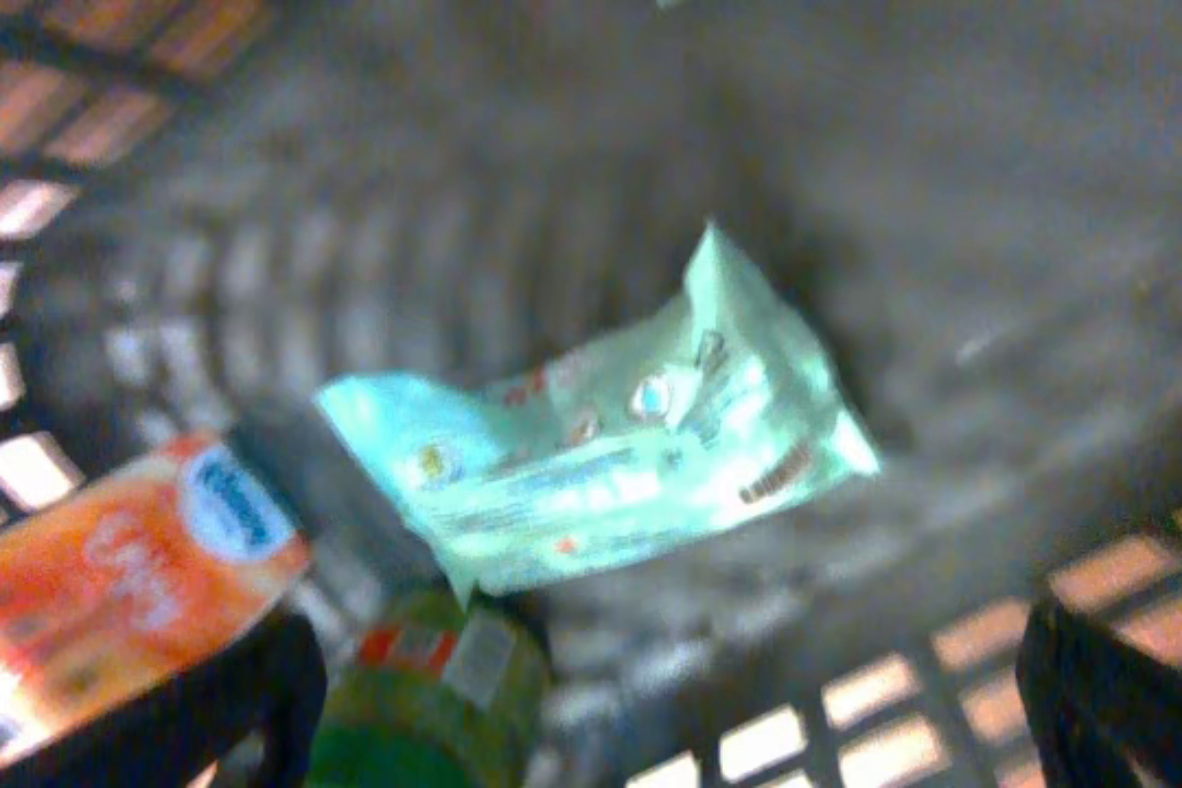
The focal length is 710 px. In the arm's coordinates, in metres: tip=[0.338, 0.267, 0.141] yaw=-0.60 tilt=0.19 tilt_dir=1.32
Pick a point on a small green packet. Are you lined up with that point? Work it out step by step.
Small green packet: at (670, 434)
Going straight down, the gripper lands at: (696, 441)
Gap right in the picture ≈ -0.006 m
Gap up in the picture ≈ 0.002 m
Picture right, in the arm's axes = (cos(yaw), sin(yaw)) = (cos(-0.60), sin(-0.60)) = (0.825, -0.565)
Picture up, in the arm's axes = (-sin(yaw), cos(yaw)) = (0.565, 0.825)
Move = gap right × picture right + gap up × picture up = -0.006 × (0.825, -0.565) + 0.002 × (0.565, 0.825) = (-0.004, 0.005) m
New position = tip + move = (0.338, 0.267) + (-0.004, 0.005) = (0.334, 0.272) m
Length of the move = √((-0.004)² + 0.005²) = 0.006 m
Lined up (within 0.02 m)? 0.006 < 0.02, so yes
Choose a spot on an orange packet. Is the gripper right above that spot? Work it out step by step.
Orange packet: at (141, 572)
Going straight down, the gripper lands at: (696, 441)
Gap right in the picture ≈ -0.138 m
Gap up in the picture ≈ -0.034 m
Picture right, in the arm's axes = (cos(yaw), sin(yaw)) = (cos(-0.60), sin(-0.60)) = (0.825, -0.565)
Picture up, in the arm's axes = (-sin(yaw), cos(yaw)) = (0.565, 0.825)
Move = gap right × picture right + gap up × picture up = -0.138 × (0.825, -0.565) + (-0.034) × (0.565, 0.825) = (-0.133, 0.050) m
New position = tip + move = (0.338, 0.267) + (-0.133, 0.050) = (0.205, 0.317) m
Length of the move = √((-0.133)² + 0.050²) = 0.142 m
Lined up (within 0.02 m)? 0.142 ≥ 0.02, so no
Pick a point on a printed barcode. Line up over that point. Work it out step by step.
Printed barcode: at (471, 677)
Going straight down, the gripper lands at: (696, 441)
Gap right in the picture ≈ -0.058 m
Gap up in the picture ≈ -0.065 m
Picture right, in the arm's axes = (cos(yaw), sin(yaw)) = (cos(-0.60), sin(-0.60)) = (0.825, -0.565)
Picture up, in the arm's axes = (-sin(yaw), cos(yaw)) = (0.565, 0.825)
Move = gap right × picture right + gap up × picture up = -0.058 × (0.825, -0.565) + (-0.065) × (0.565, 0.825) = (-0.085, -0.021) m
New position = tip + move = (0.338, 0.267) + (-0.085, -0.021) = (0.253, 0.246) m
Length of the move = √((-0.085)² + (-0.021)²) = 0.088 m
Lined up to begin with (within 0.02 m)? 0.088 ≥ 0.02, so no
